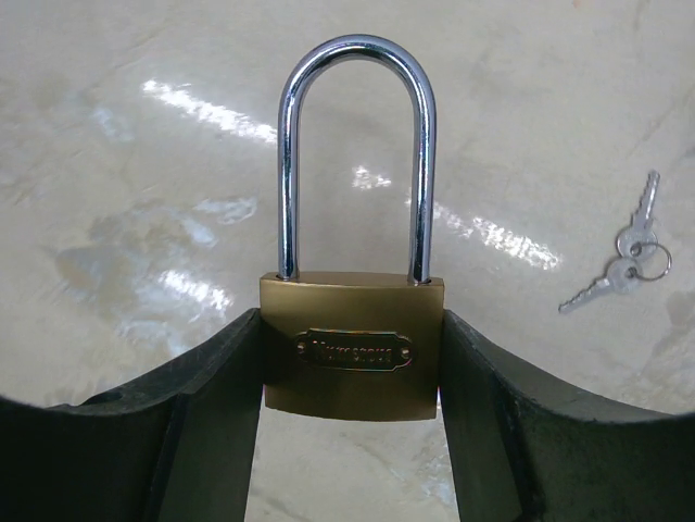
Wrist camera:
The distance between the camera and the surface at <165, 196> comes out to 22.3 centimetres.
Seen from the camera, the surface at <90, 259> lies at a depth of 22.9 centimetres.
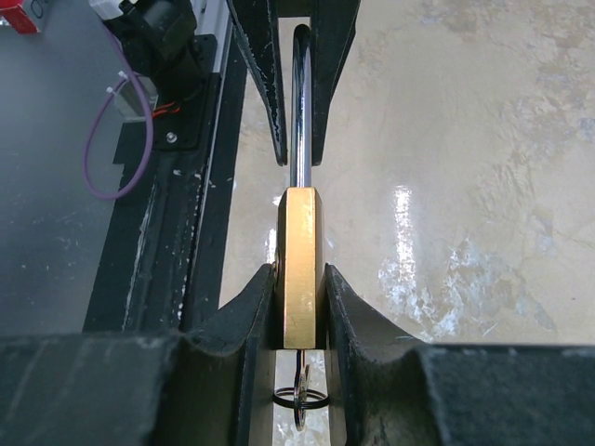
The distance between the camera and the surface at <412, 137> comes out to 44.3 centimetres.
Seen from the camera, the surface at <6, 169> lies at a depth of 50.1 centimetres.
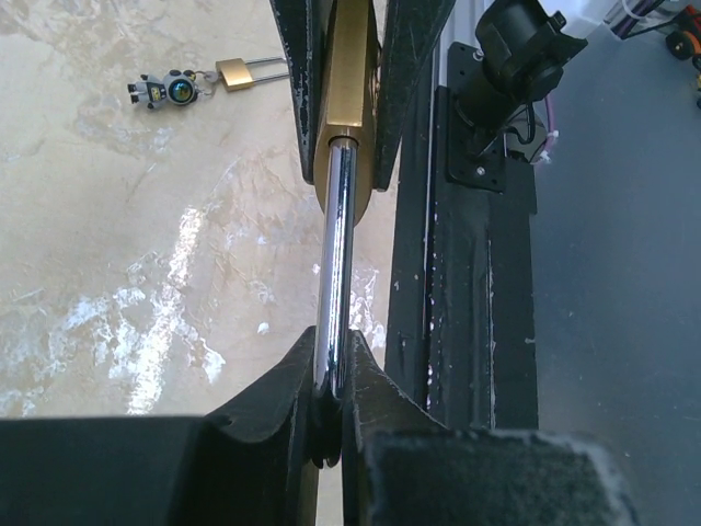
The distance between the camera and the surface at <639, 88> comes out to 61.4 centimetres.
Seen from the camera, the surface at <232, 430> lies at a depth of 6.6 centimetres.
